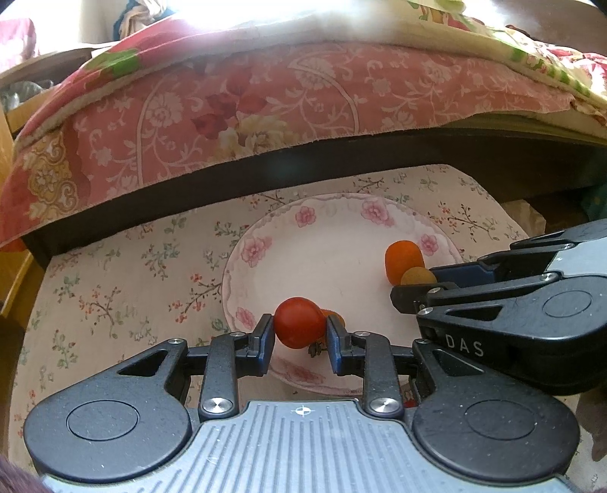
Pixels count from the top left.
Operator: I want to know how far the white flowered plate at (303, 227) is from the brown fruit at (417, 275). (Unit: inches)
Robot: 4.7
Operator: What is the depth value of the white flowered plate at (303, 227), in inches?
Robot: 10.2
Operator: Does the brown fruit at (417, 275) fall at a range of less than 9 inches from the camera? Write 1 for yes and 0 for no.
Robot: 1
Operator: depth of the point at (409, 99)
(Unit: inches)
Robot: 11.2
